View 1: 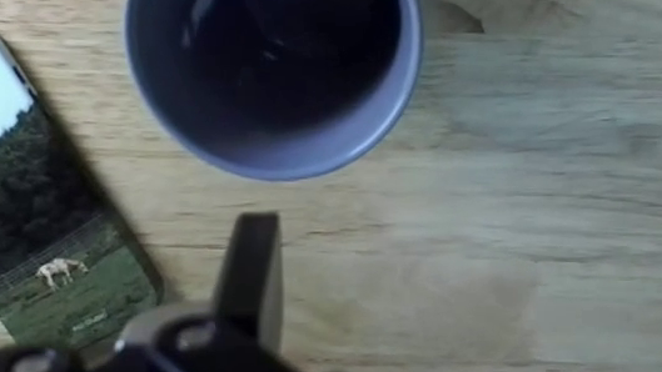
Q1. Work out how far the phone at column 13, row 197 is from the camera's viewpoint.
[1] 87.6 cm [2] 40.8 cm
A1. 2

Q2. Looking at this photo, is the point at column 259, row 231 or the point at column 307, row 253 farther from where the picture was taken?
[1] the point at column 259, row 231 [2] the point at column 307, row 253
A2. 2

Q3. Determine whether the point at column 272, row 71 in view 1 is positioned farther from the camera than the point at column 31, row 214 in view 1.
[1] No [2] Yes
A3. 1

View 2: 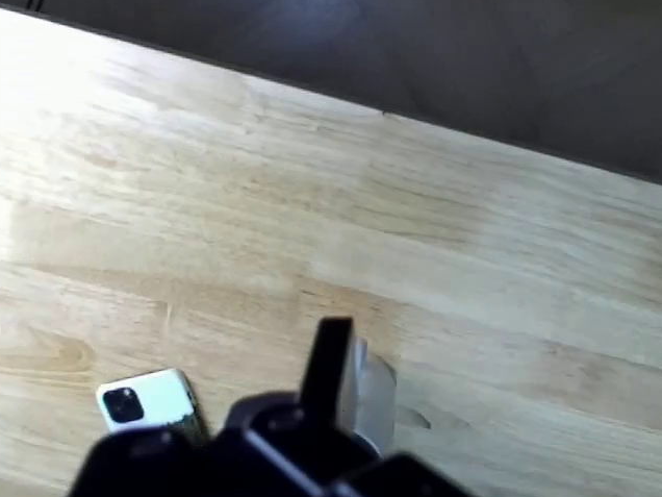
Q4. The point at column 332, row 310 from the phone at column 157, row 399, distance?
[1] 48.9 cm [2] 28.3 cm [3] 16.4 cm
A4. 3

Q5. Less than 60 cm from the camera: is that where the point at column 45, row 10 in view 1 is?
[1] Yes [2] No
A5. 1

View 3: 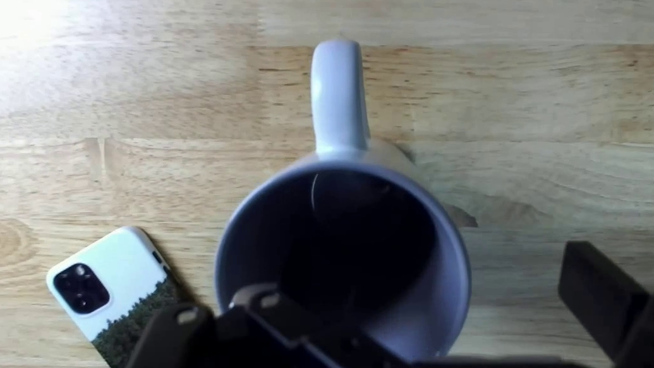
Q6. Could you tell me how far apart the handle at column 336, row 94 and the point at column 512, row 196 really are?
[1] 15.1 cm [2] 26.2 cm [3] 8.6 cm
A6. 1

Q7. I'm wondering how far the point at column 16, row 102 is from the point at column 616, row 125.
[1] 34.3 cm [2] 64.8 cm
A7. 1

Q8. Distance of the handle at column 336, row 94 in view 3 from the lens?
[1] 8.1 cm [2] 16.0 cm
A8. 2

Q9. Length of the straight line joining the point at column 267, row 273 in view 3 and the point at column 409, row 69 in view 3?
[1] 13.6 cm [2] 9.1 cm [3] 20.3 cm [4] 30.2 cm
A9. 1

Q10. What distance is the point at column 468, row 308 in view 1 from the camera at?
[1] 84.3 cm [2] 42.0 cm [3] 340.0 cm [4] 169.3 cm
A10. 2

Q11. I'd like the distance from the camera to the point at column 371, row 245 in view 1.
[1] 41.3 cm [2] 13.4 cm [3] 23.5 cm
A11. 1

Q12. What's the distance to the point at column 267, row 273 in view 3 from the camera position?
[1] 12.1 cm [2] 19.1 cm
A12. 2

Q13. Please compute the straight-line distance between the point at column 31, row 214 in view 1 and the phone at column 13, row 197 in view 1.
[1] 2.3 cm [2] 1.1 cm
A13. 2

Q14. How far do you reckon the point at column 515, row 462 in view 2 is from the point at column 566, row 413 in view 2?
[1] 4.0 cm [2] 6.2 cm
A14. 2

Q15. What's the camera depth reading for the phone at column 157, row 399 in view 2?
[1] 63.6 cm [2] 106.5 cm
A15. 1

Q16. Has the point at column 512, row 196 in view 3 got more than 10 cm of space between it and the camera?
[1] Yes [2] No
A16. 1

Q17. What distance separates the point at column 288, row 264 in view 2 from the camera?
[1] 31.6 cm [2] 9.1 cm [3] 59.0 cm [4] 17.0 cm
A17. 3

